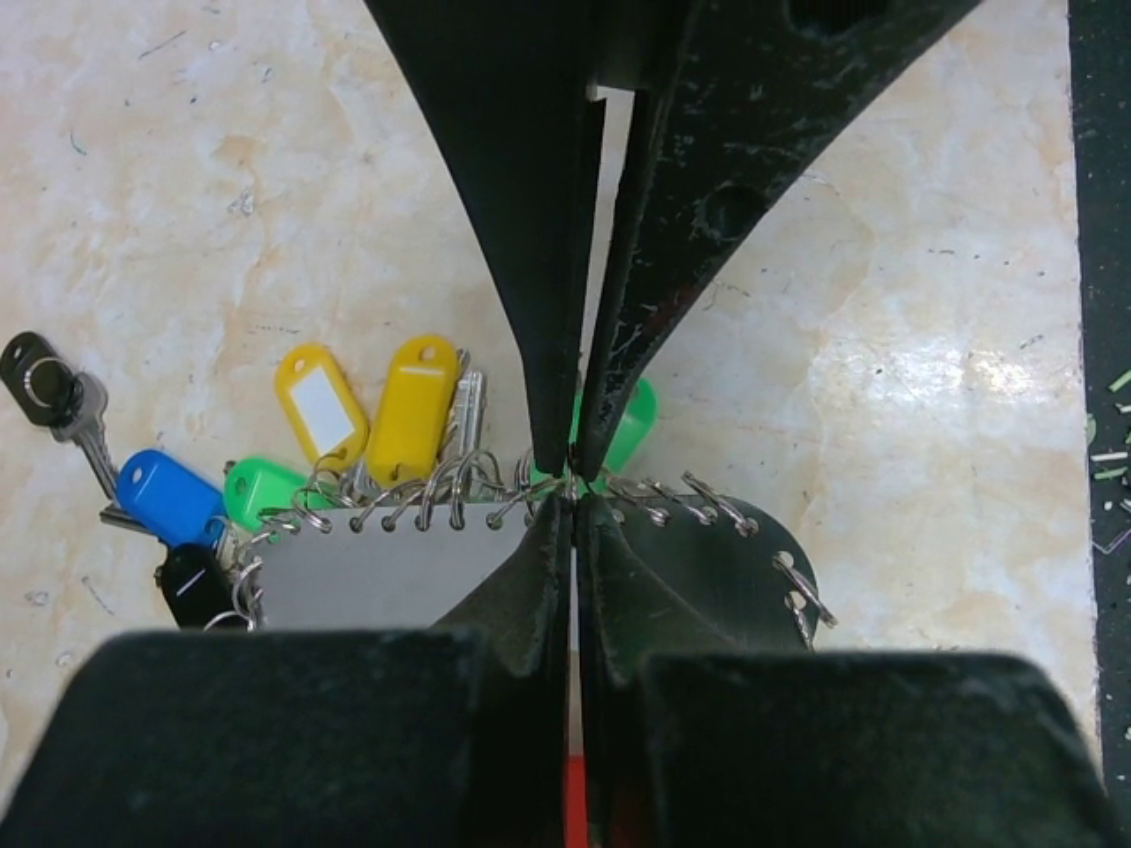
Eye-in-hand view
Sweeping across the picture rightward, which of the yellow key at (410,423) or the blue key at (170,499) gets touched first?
the blue key

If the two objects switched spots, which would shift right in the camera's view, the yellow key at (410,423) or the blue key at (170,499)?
the blue key

